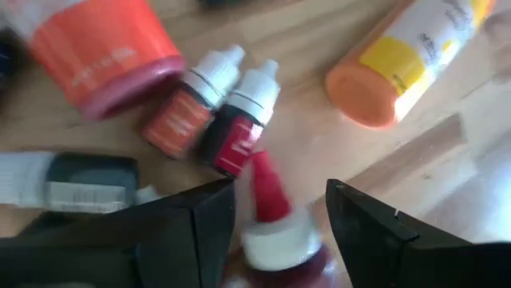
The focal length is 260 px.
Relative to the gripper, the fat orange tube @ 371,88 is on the right.
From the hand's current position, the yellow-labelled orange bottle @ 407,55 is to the right.
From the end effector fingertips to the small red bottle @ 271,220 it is 20 mm.
